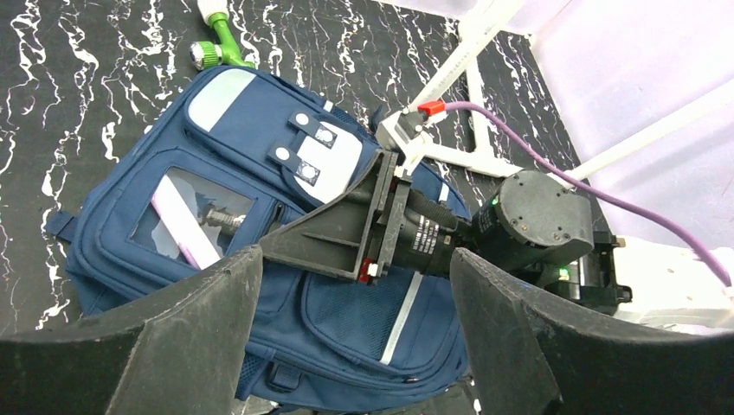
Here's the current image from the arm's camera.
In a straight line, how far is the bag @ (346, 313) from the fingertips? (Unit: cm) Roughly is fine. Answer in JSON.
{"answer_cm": 21}
